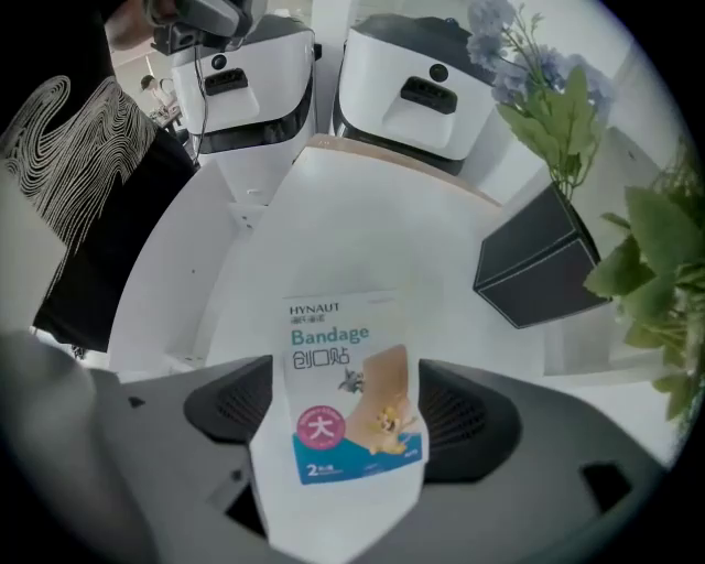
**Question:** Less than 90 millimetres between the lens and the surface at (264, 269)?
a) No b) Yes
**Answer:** a

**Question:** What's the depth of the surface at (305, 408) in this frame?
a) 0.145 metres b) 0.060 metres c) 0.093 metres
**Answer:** c

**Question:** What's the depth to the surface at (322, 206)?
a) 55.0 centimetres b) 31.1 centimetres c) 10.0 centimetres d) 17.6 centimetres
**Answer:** d

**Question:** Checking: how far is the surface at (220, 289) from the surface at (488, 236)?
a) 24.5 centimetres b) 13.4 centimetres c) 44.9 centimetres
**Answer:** c

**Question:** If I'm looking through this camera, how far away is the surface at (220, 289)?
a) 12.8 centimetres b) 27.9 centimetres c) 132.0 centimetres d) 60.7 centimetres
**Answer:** b

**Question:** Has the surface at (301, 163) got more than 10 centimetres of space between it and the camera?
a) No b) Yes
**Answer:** b

